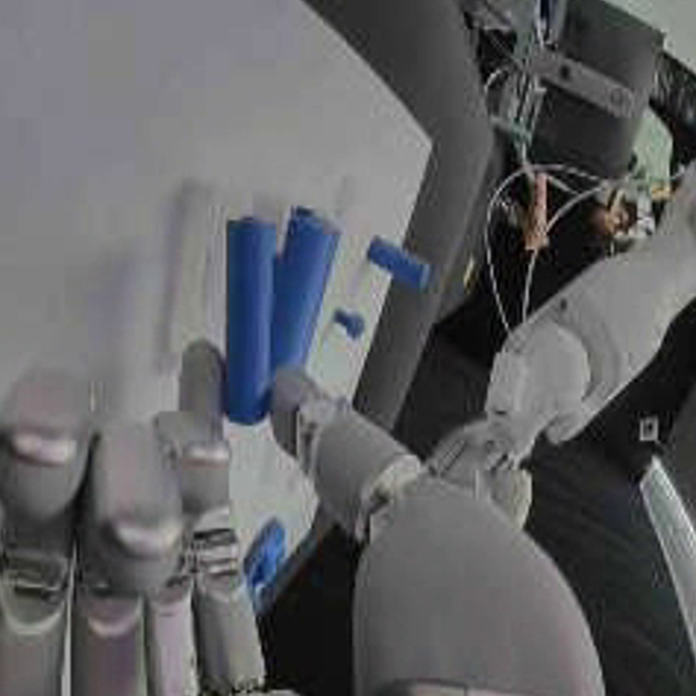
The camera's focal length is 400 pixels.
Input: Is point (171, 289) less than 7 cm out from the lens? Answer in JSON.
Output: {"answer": false}
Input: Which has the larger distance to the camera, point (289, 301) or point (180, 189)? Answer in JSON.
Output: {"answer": "point (289, 301)"}
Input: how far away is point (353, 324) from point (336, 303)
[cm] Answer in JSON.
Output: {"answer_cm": 1.8}
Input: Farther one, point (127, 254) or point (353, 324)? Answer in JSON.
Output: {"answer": "point (353, 324)"}
